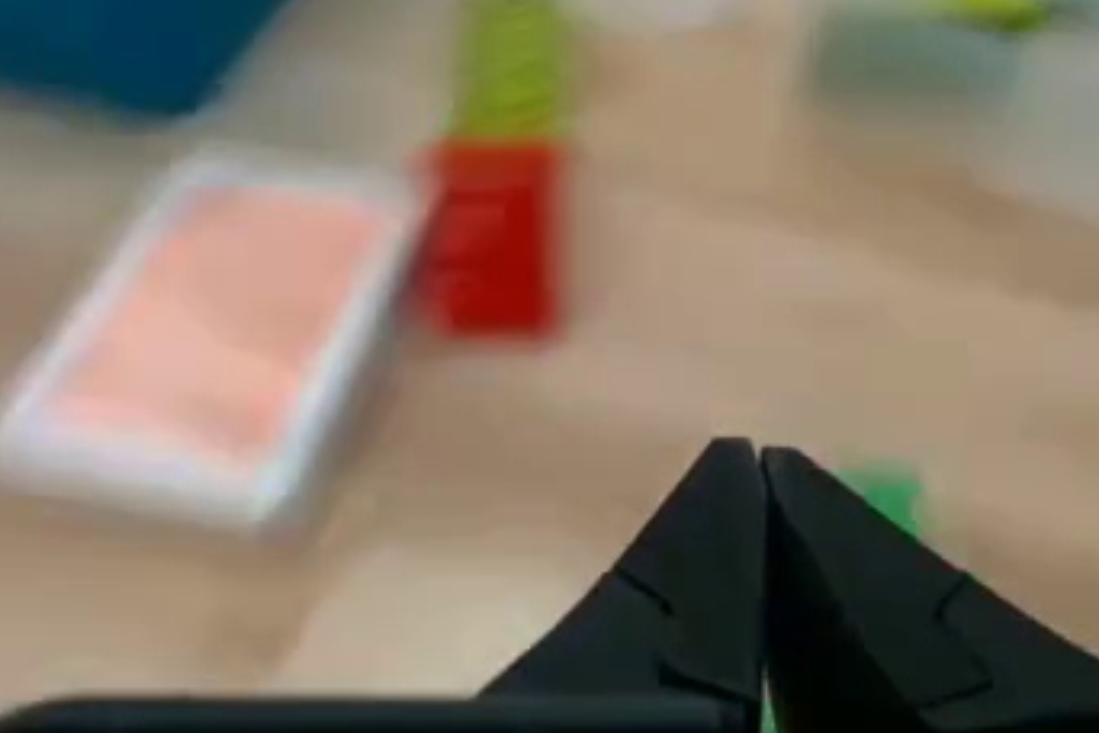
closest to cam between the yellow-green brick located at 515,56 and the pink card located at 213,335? the pink card
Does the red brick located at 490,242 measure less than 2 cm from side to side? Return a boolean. false
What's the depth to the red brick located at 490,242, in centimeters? 24.3 cm
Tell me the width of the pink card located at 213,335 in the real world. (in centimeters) 6.9 cm
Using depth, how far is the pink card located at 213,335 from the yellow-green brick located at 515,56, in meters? 0.125 m
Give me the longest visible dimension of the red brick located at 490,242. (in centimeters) 4.6 cm
